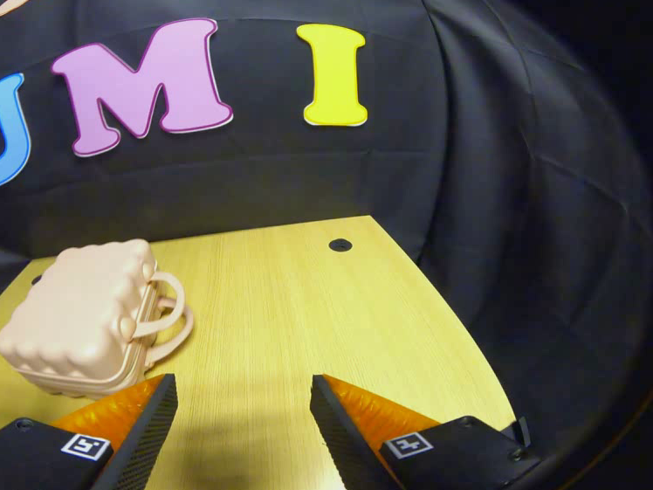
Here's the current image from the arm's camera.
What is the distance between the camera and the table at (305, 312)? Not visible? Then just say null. ~0.486m
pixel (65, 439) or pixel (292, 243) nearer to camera pixel (65, 439)
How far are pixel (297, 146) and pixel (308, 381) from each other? ~0.527m
